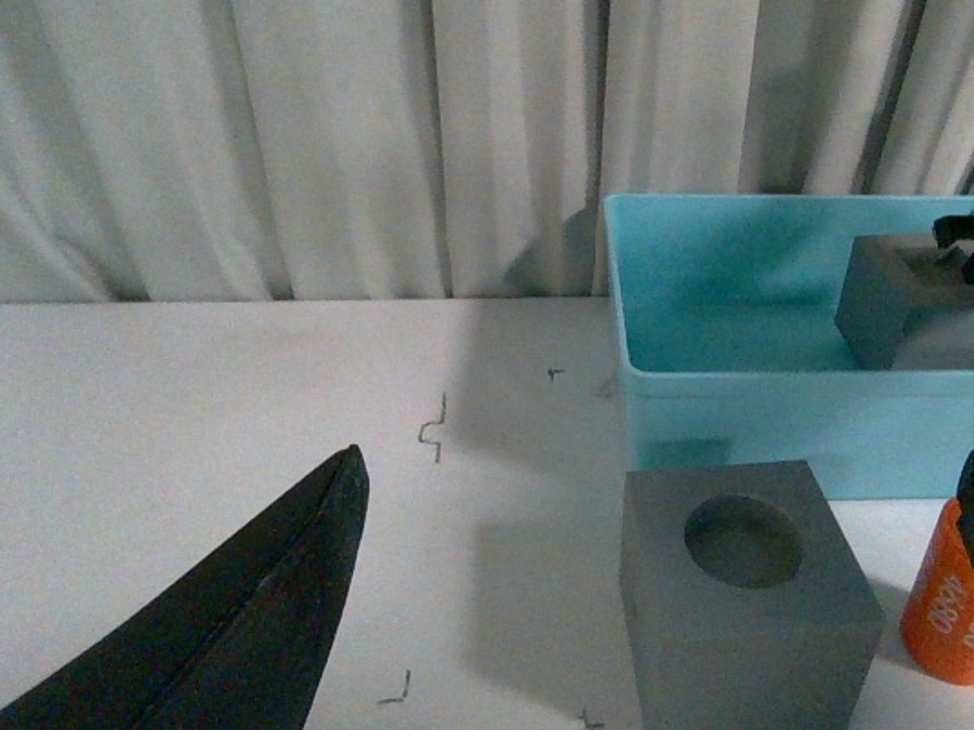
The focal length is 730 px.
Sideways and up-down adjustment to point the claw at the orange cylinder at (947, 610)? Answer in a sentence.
For a straight-on approach to the orange cylinder at (947, 610), shift the end effector 154 millimeters to the right and 209 millimeters down.
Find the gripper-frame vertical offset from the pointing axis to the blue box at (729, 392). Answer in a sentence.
The up/down offset of the blue box at (729, 392) from the tool axis, in the gripper's own frame, is 158 millimeters down.
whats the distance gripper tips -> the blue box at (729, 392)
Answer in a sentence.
Measured at the fingertips, my distance to the blue box at (729, 392) is 284 millimeters.
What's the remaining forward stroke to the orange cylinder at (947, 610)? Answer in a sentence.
The fingertips would draw level with the orange cylinder at (947, 610) after a forward move of 132 millimeters.
